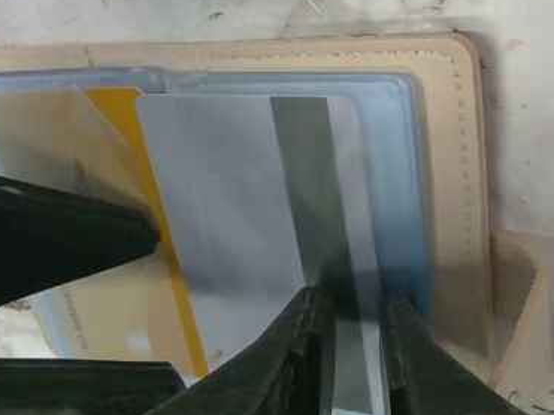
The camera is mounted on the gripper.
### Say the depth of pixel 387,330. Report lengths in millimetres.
118 millimetres.

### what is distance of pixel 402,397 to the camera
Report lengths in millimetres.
83 millimetres.

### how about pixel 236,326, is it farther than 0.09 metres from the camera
Yes.

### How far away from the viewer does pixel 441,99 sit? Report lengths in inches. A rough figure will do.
5 inches.

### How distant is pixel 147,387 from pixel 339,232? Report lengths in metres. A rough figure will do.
0.05 metres.

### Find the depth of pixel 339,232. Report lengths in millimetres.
141 millimetres.

